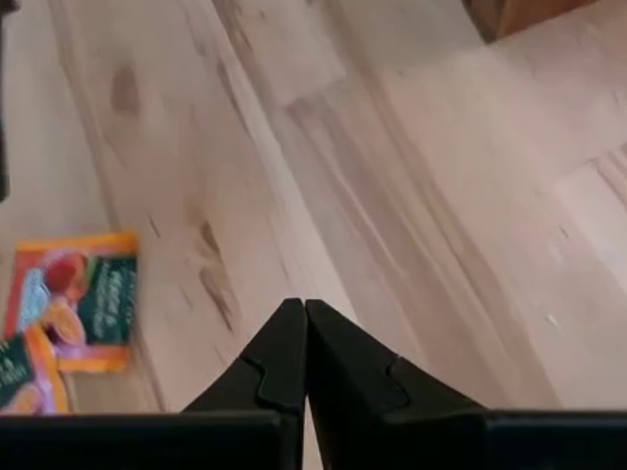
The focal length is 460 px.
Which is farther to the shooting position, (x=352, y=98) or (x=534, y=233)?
(x=352, y=98)

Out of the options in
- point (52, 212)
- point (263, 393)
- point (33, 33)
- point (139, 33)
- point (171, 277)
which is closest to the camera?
point (263, 393)

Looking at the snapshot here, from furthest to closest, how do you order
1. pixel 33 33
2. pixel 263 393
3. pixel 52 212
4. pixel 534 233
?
pixel 33 33
pixel 52 212
pixel 534 233
pixel 263 393

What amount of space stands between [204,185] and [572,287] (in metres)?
0.16

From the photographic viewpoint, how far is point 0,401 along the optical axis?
0.20m

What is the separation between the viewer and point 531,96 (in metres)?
0.20

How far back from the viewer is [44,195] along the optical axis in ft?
0.77

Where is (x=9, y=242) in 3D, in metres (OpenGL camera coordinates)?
(-0.165, -0.004, -0.231)

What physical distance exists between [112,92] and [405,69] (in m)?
0.16

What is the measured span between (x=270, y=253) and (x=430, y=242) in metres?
0.07

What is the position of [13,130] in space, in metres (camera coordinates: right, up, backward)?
(-0.179, 0.063, -0.255)

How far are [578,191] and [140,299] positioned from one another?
187mm

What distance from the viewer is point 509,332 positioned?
0.17 metres

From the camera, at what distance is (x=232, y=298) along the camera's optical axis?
19.6 centimetres

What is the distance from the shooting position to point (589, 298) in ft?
0.56

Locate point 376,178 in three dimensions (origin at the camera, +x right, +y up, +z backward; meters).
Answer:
(0.026, 0.024, -0.199)

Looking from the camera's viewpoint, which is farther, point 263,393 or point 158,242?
point 158,242

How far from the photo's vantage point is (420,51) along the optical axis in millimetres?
213

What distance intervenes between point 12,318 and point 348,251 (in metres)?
0.17

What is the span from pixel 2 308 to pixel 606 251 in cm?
27.1

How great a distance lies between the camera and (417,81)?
0.21 meters

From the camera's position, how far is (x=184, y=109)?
23.2 centimetres

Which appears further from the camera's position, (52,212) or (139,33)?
(139,33)
